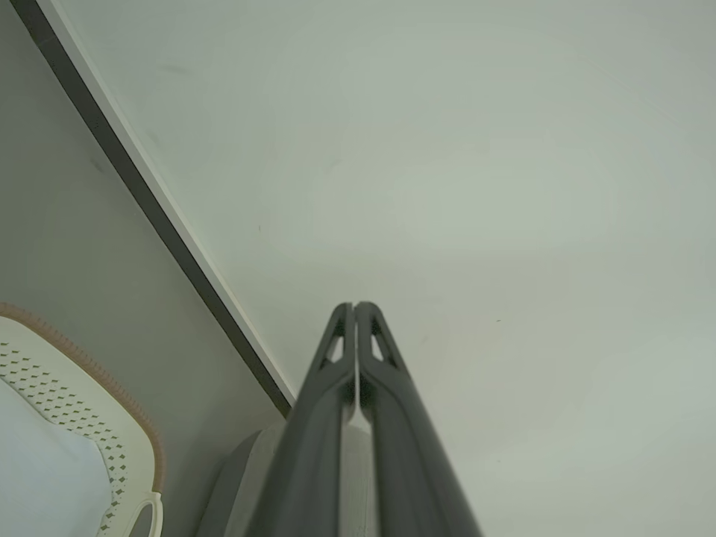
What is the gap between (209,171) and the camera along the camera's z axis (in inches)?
24.87

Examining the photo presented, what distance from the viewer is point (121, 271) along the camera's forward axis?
0.602m

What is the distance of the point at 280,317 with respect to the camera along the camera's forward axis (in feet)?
2.628

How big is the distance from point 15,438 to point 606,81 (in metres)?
0.864

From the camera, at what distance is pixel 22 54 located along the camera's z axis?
0.506 m

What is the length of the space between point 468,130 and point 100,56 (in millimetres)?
577

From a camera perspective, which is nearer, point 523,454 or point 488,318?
point 488,318

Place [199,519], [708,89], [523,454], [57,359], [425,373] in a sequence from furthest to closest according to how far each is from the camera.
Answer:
[523,454], [425,373], [199,519], [708,89], [57,359]

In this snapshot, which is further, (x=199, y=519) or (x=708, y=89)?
(x=199, y=519)

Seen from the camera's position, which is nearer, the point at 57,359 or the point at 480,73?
the point at 57,359

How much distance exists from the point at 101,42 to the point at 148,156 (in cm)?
17.4

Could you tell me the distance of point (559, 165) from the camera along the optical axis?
591 millimetres

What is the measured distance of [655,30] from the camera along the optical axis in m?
0.486

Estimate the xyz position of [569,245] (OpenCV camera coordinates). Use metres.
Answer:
(0.381, -0.042, 0.662)

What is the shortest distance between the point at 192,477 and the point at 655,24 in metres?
1.015

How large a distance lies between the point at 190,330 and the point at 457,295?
550 millimetres

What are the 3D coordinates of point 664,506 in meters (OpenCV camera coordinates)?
(0.992, 0.771, 1.112)

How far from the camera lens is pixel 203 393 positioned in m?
0.722

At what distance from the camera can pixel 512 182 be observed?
61.0 cm

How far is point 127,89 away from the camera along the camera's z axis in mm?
565

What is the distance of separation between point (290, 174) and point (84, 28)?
36.8cm

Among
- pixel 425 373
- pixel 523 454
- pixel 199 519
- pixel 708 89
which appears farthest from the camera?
pixel 523 454

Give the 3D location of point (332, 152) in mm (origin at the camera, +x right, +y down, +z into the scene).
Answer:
(-42, -190, 601)
